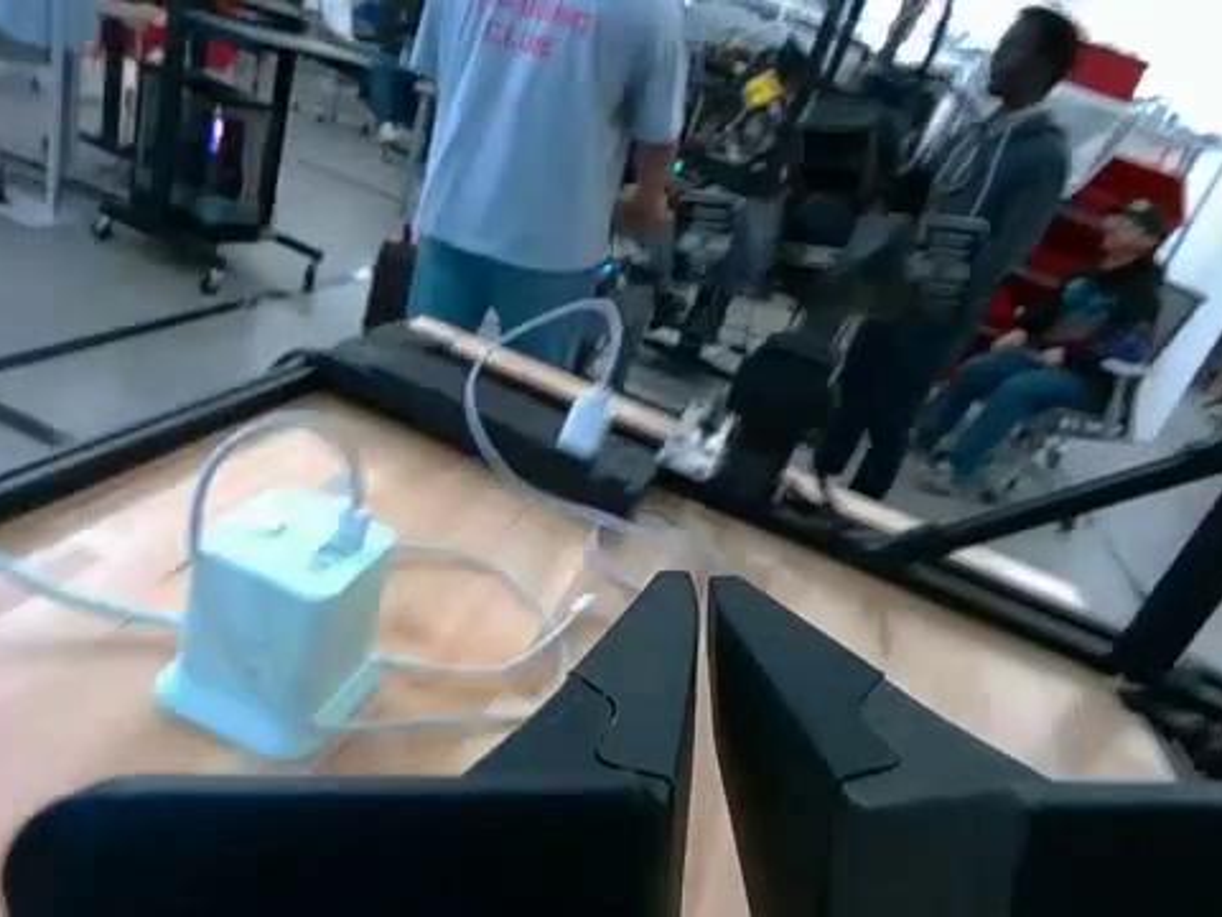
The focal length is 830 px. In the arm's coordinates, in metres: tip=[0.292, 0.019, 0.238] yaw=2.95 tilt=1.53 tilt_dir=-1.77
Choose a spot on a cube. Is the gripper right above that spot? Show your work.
Cube: pixel (281, 625)
Spot straight below the gripper: below the picture
Gap right in the picture ≈ -0.106 m
Gap up in the picture ≈ 0.195 m
Picture right, in the arm's axes = (cos(yaw), sin(yaw)) = (cos(2.95), sin(2.95)) = (-0.982, 0.190)
Picture up, in the arm's axes = (-sin(yaw), cos(yaw)) = (-0.190, -0.982)
Move = gap right × picture right + gap up × picture up = -0.106 × (-0.982, 0.190) + 0.195 × (-0.190, -0.982) = (0.067, -0.212) m
Target = tip + move = (0.292, 0.019) + (0.067, -0.212) = (0.359, -0.193) m
Length of the move = √(0.067² + (-0.212)²) = 0.222 m
Lined up (within 0.02 m)? 0.222 ≥ 0.02, so no
